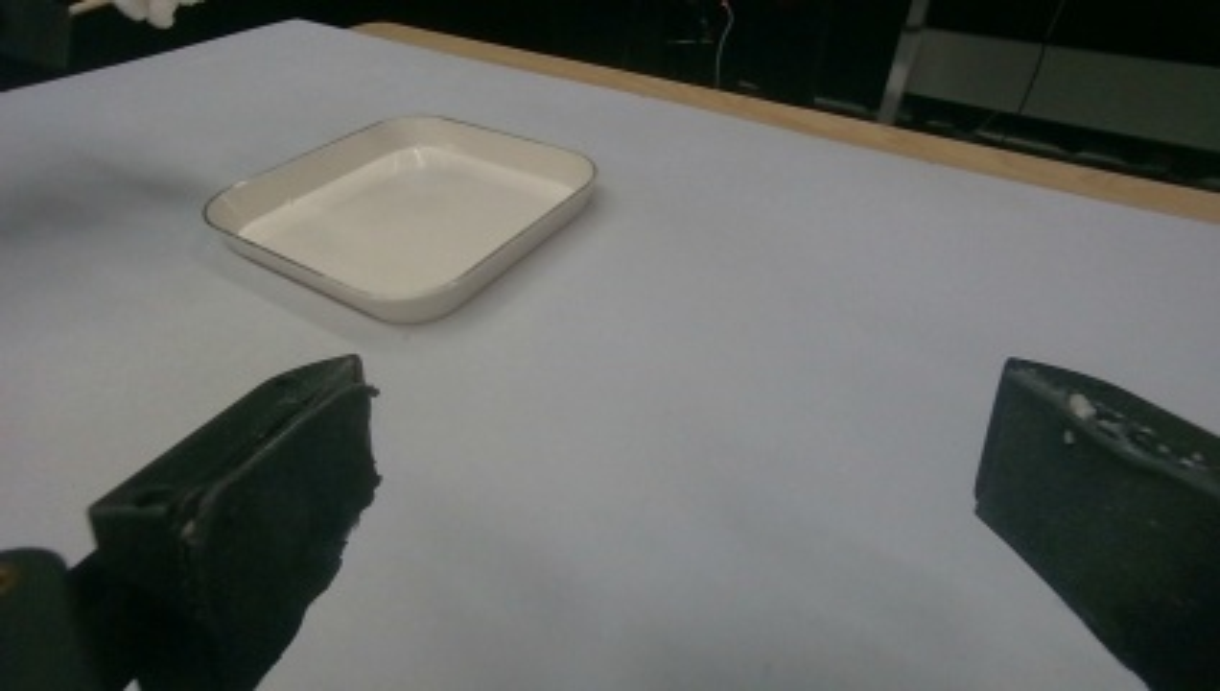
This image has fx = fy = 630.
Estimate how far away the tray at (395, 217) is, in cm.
31.7
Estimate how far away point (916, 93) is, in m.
1.577
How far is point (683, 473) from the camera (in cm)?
20.0
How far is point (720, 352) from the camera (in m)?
0.243
